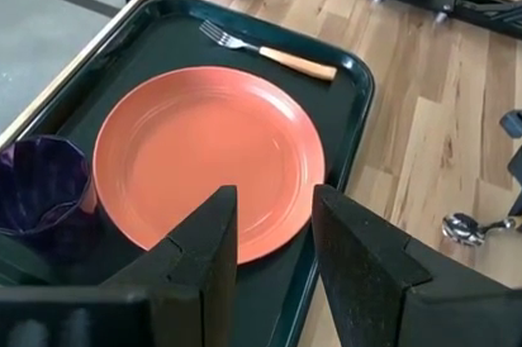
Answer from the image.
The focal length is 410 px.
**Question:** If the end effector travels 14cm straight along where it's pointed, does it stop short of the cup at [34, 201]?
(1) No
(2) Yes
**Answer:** 2

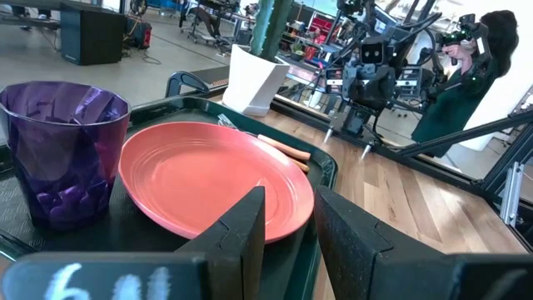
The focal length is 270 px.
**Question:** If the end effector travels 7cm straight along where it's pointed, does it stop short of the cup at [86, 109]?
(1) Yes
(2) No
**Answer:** 1

